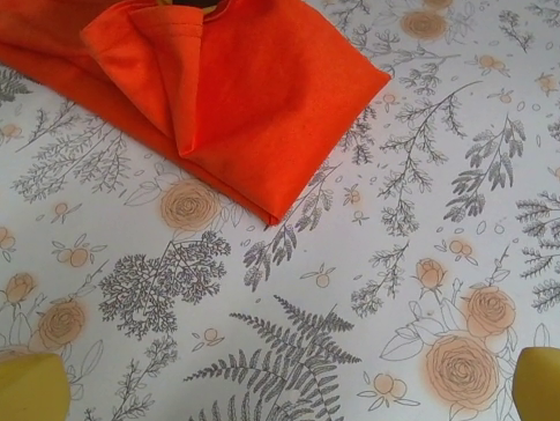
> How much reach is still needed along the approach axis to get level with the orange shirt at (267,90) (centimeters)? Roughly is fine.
~25cm
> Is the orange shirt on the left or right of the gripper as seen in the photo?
Left
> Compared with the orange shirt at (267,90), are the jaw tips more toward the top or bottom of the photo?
Bottom
